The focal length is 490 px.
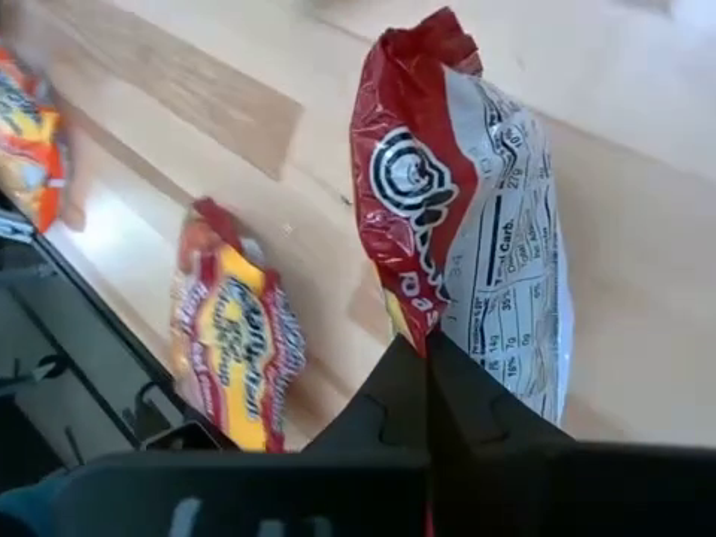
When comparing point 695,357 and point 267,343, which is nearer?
point 695,357

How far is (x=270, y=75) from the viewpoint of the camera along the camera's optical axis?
0.905ft

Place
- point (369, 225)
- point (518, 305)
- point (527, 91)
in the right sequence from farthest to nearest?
point (527, 91) > point (518, 305) > point (369, 225)

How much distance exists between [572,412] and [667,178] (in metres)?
0.100

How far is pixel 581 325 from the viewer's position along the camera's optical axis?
7.64 inches

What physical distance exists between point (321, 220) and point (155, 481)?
0.236 m

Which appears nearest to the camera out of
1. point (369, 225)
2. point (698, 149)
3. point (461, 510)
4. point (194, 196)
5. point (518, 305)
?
point (461, 510)

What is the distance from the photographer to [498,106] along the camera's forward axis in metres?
0.096

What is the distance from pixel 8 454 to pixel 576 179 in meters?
3.228

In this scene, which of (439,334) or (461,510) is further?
(439,334)

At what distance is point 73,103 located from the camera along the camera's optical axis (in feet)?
1.347

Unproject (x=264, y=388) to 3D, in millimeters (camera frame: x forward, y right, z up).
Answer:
(260, -50, -65)

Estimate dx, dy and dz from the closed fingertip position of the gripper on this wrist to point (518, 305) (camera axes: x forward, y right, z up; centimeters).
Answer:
(0.0, 2.5, 1.1)

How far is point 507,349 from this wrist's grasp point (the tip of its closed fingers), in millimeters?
23

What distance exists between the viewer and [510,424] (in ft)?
0.210

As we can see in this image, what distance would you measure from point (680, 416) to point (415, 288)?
0.150 metres

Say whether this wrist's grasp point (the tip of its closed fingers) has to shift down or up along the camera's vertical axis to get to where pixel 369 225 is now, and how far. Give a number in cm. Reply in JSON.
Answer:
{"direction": "up", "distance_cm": 2.7}

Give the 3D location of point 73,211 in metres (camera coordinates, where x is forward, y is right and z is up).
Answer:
(0.433, -0.255, 0.052)

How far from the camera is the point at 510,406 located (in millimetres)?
69

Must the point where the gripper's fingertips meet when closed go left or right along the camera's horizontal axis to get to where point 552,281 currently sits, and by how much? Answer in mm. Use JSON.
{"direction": "right", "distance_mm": 35}

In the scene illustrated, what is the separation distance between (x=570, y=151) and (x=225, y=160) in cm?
20.6

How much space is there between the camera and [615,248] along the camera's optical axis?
183 mm

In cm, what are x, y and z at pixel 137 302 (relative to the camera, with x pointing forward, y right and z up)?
(38.7, -17.7, -2.7)

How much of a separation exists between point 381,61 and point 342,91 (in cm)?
17.2

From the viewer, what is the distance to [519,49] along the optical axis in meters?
0.195

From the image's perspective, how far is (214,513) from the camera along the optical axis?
0.035 meters

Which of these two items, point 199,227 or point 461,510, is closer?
point 461,510
